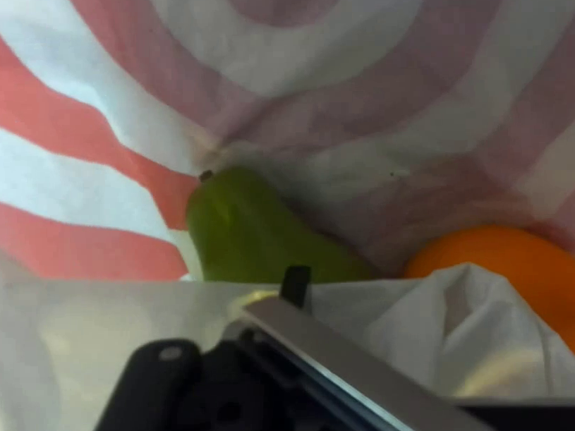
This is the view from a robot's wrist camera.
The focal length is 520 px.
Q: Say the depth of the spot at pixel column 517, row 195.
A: 18.6 centimetres.
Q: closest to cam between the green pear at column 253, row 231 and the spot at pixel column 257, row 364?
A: The spot at pixel column 257, row 364.
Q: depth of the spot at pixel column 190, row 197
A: 20.5 centimetres.
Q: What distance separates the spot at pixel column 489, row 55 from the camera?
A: 15.4 centimetres.
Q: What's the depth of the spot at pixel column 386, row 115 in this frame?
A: 17.5 centimetres.
